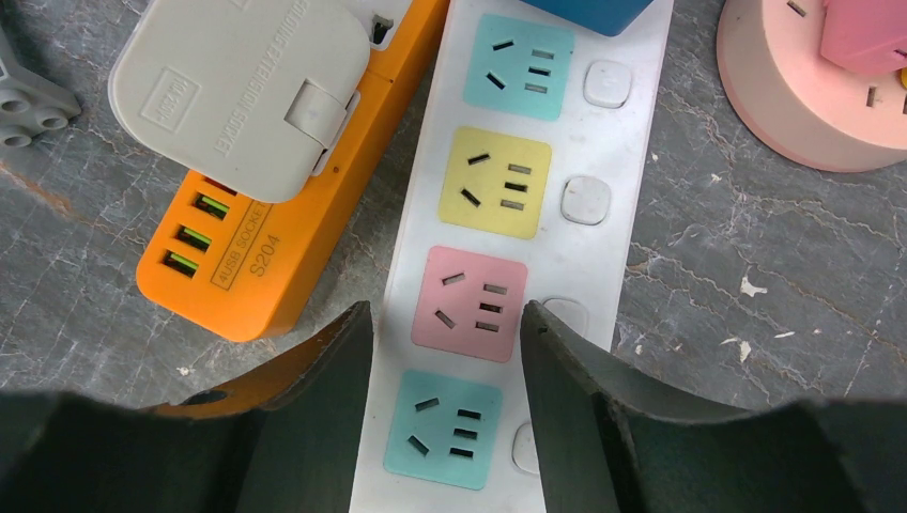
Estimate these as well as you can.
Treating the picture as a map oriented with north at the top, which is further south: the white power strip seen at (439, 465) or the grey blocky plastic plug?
The white power strip

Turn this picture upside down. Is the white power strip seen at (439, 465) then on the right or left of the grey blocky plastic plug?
Left

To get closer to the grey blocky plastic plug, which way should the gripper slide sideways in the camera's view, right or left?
Left

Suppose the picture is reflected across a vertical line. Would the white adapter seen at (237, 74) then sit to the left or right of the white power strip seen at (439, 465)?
Right

